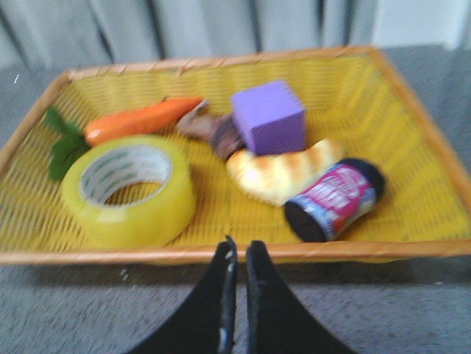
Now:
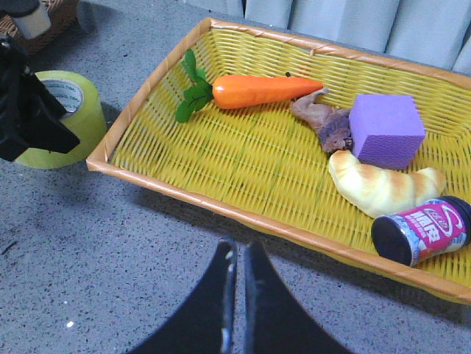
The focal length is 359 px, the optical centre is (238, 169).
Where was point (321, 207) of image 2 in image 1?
[234, 215]
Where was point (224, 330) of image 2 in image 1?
on the gripper
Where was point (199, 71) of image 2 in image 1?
[70, 125]
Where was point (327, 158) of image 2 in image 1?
[224, 164]
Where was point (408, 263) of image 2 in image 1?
[329, 239]
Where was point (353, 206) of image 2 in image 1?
[263, 202]
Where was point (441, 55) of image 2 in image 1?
[308, 40]
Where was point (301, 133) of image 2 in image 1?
[195, 150]
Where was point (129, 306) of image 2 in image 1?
out of view
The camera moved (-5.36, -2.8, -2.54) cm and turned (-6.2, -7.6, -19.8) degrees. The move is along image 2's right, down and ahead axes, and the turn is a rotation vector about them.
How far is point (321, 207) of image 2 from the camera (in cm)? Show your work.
Same point in image 1: (234, 215)
Lens distortion: small
With the camera's turn undone = (234, 215) rotated by (6.2, 7.6, 19.8) degrees = (272, 181)
Parallax in x = 272 − 321 = -49 px
Pixels from centre = 272 − 238 = 34 px
Depth = (focal length × move right − pixels from centre × move ahead) ÷ parallax = (359 × (-5.36) − 34 × (-2.54)) ÷ (-49) = (-1924.24 − (-86.36)) ÷ (-49) = -1837.88 ÷ (-49) = 37.5 cm
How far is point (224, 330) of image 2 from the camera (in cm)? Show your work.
Same point in image 1: it moves with the camera, so can't triangulate
Estimated depth ≈ 6.8 cm
